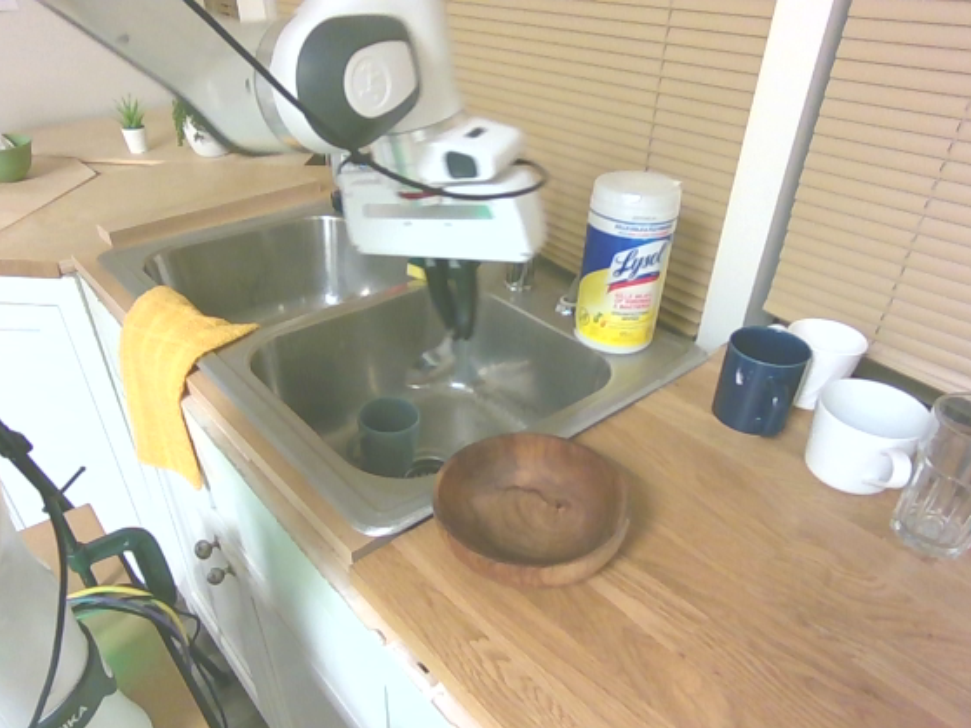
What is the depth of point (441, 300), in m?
0.70
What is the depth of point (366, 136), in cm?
50.2
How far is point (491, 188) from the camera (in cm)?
57.3
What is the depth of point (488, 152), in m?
0.56
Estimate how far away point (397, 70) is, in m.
0.50
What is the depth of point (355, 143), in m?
0.50
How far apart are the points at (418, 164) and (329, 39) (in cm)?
13.5
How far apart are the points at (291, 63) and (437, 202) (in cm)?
18.7
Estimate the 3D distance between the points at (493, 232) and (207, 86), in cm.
25.5
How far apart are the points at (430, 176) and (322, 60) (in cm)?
14.4
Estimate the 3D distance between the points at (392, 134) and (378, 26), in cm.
9.8
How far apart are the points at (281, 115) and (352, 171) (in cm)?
17.1
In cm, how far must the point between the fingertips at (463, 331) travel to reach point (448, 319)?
2.5
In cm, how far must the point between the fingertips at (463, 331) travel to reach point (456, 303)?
4.3
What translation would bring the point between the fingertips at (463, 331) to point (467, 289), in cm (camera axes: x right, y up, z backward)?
0.2, 3.6, 4.2
